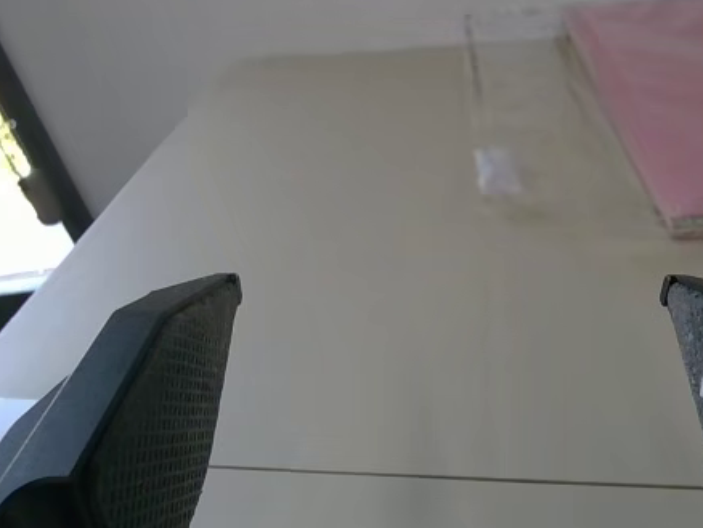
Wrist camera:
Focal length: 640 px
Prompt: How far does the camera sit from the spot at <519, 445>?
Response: about 22.6 cm

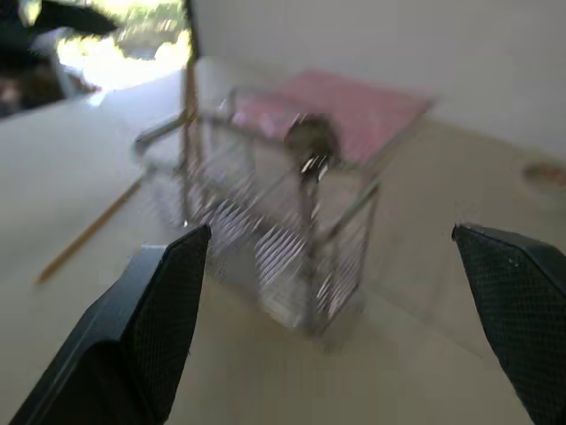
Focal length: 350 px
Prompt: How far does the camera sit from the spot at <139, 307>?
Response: about 6.2 cm

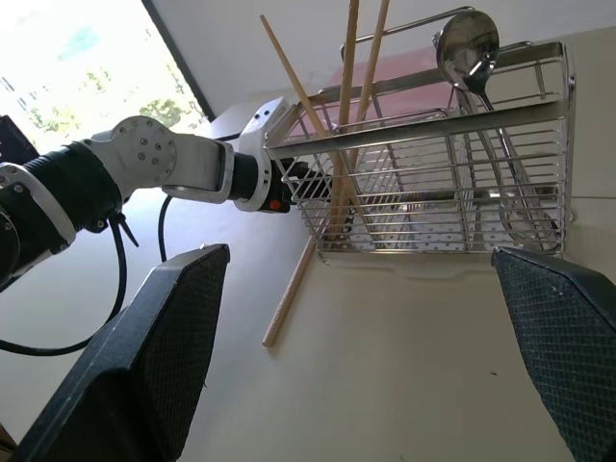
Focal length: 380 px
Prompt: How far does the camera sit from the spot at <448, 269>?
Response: about 31.5 cm

